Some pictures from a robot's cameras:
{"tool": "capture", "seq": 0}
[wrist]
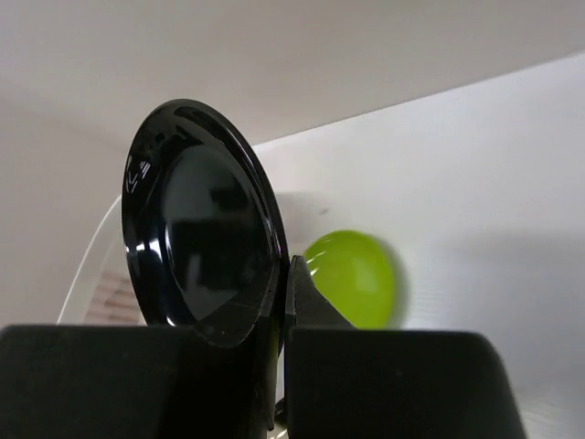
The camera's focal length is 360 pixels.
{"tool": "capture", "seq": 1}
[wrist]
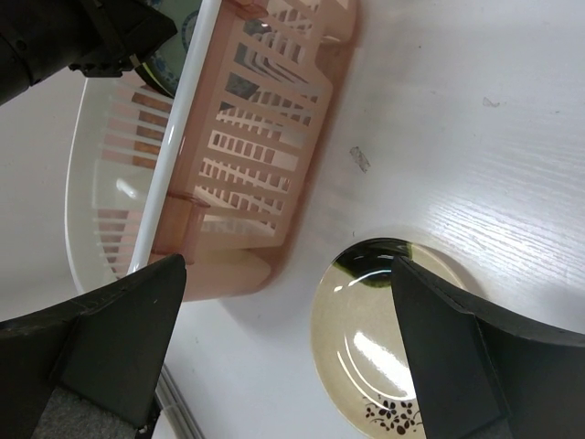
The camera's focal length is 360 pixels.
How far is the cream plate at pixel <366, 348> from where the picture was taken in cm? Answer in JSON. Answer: {"value_cm": 29.3}
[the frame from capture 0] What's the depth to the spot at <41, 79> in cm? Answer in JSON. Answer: {"value_cm": 59.2}
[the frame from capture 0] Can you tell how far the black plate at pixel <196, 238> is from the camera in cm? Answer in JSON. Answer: {"value_cm": 20.1}
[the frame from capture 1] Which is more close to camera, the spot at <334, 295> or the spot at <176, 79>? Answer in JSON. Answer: {"value": "spot at <334, 295>"}
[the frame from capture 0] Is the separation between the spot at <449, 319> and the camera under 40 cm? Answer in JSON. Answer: {"value": true}
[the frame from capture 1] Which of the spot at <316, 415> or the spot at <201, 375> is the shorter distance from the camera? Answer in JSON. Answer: {"value": "spot at <316, 415>"}
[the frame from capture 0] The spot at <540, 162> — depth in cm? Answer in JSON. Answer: {"value_cm": 30.9}
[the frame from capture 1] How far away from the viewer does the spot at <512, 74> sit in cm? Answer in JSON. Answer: {"value_cm": 24.6}
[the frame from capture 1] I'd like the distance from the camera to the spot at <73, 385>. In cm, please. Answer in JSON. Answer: {"value_cm": 7.7}
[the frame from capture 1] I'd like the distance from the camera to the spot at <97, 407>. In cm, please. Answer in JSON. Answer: {"value_cm": 8.6}
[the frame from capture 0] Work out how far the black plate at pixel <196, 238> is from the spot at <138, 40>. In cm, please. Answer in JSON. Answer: {"value_cm": 36.7}
